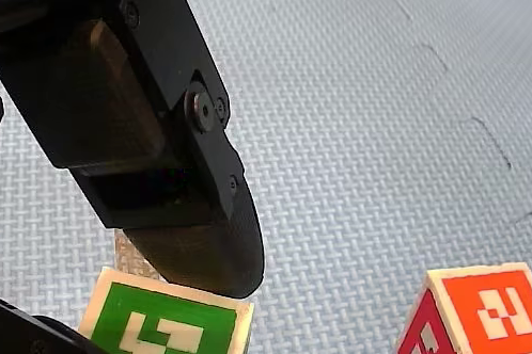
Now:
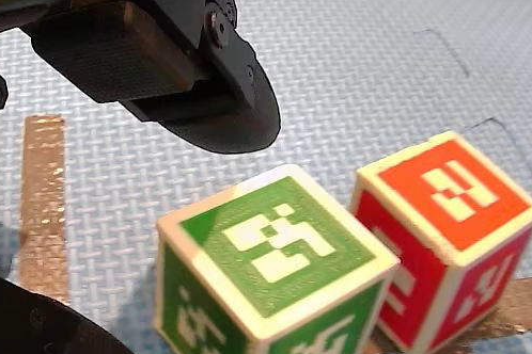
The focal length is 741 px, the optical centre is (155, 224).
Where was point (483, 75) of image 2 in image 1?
[523, 166]
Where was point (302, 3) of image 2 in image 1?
[358, 88]
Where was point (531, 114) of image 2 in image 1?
out of view
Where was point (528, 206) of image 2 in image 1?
out of view
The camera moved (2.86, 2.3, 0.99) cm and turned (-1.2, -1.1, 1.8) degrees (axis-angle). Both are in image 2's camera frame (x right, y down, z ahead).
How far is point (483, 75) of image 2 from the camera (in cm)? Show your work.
In image 1: (523, 166)
Lens distortion: too large to triangulate
Depth ~ 24.5 cm
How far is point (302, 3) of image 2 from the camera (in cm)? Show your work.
In image 1: (358, 88)
Lens distortion: too large to triangulate
Depth ~ 27.5 cm
